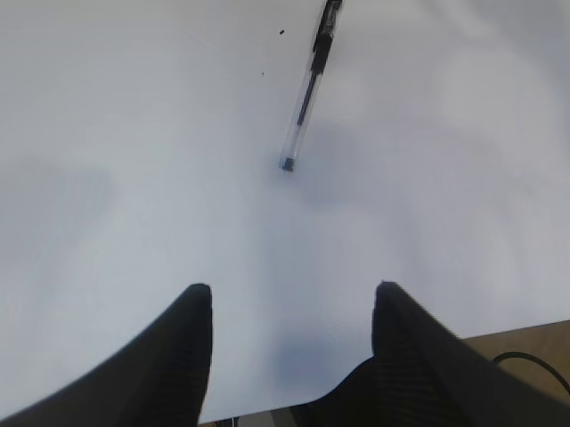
Input: What move do the gripper fingers need, in their own frame, to reach the pen?
(A) 3 cm right, 7 cm down, 27 cm forward
(B) 3 cm right, 7 cm up, 27 cm forward
(C) 3 cm left, 7 cm up, 27 cm forward
(D) 3 cm left, 7 cm down, 27 cm forward
Output: (B)
